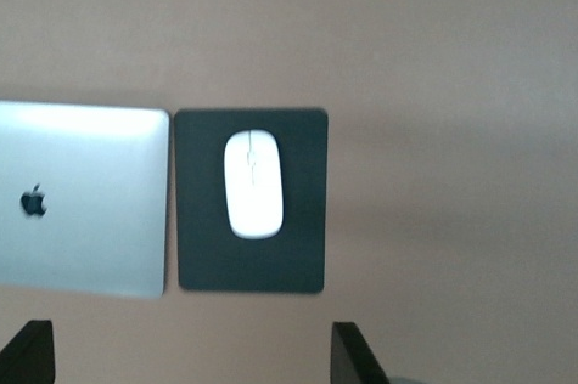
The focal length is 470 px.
1. To drag the silver laptop away from the white mouse, should I pull it rightward in the picture?
no
2. To make the white mouse's bounding box enclose the silver laptop as well, do you extend it on the left or right side?
left
3. If a gripper is opened to exactly fit the silver laptop and then used on the white mouse, would the opening be too narrow or too wide?
too wide
